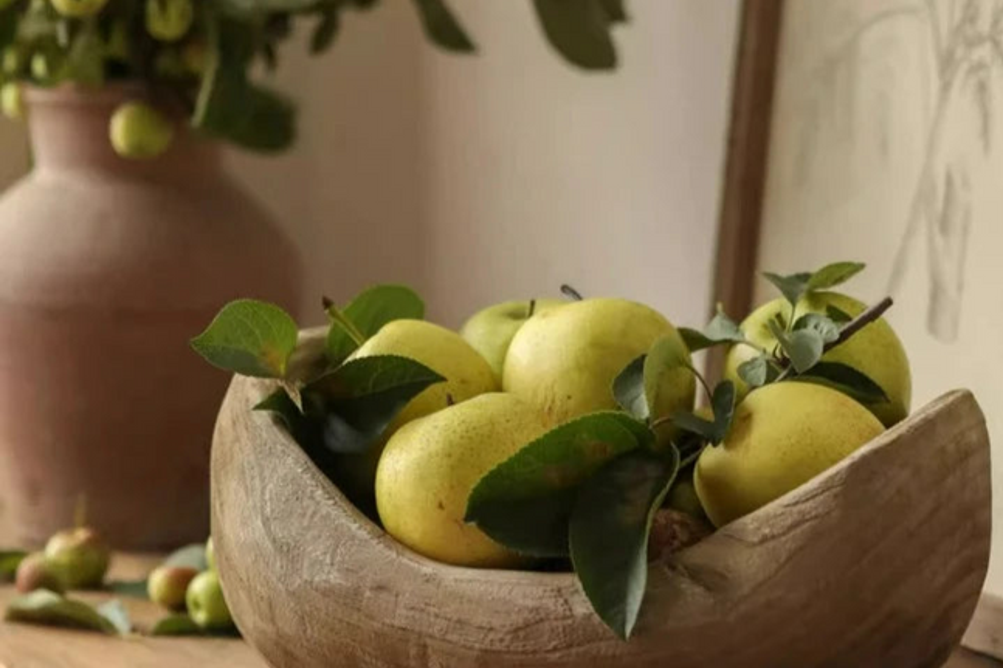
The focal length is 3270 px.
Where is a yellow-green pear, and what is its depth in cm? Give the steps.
Position in the image: (778, 447)
Opposite edges: (698, 496), (858, 402)
Size in pixels = sqrt((858 - 698)^2 + (496 - 402)^2) = 186 px
True size ≈ 8.1 cm
Distance from the camera = focal length * true size / size in pixels = 3270 * 8.1 / 186 = 142.4 cm
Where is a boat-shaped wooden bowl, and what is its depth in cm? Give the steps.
Position in the image: (548, 656)
Opposite edges: (237, 612), (975, 600)
Size in pixels = sqrt((975 - 237)^2 + (612 - 600)^2) = 738 px
True size ≈ 31.6 cm
Distance from the camera = focal length * true size / size in pixels = 3270 * 31.6 / 738 = 140.0 cm
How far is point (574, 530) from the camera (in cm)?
139.0
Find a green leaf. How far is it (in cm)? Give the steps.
Position in the image: (619, 532)
Opposite edges: (602, 620), (636, 451)
Size in pixels = sqrt((636 - 602)^2 + (620 - 451)^2) = 172 px
True size ≈ 7.3 cm
Distance from the camera = focal length * true size / size in pixels = 3270 * 7.3 / 172 = 138.8 cm
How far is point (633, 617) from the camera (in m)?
1.372
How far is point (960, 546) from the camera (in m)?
1.398
